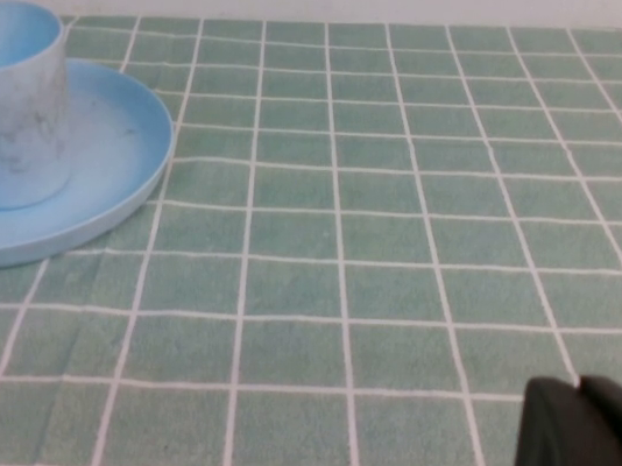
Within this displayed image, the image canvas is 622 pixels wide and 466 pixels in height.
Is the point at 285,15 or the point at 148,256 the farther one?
the point at 285,15

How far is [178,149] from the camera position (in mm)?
433

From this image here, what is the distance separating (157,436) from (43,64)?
0.585 feet

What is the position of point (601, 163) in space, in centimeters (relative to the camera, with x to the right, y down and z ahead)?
(18.3, -4.4, 45.5)

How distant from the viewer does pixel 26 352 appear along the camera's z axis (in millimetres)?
316

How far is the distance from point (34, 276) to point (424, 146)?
249mm

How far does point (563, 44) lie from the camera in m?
0.574

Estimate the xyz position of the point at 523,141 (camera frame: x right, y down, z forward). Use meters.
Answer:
(0.138, -0.060, 0.467)

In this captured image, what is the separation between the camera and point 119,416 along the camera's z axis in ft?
0.972

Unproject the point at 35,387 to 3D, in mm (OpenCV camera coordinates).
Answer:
(-119, 67, 304)

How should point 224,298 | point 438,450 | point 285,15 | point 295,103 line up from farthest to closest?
1. point 285,15
2. point 295,103
3. point 224,298
4. point 438,450

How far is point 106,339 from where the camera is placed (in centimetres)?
32.3

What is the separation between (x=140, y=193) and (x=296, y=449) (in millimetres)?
163

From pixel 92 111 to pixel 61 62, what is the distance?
3.87 inches

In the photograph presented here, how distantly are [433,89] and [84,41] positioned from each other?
10.30 inches

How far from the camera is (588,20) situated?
0.600 m

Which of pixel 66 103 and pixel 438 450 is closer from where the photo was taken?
pixel 438 450

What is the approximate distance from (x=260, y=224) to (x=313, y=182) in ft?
0.164

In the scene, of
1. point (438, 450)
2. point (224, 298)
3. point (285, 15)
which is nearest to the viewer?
point (438, 450)

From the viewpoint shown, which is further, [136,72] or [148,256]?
[136,72]

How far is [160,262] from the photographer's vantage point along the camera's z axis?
14.16 inches

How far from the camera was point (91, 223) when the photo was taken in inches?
13.98

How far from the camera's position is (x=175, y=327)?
1.083 ft
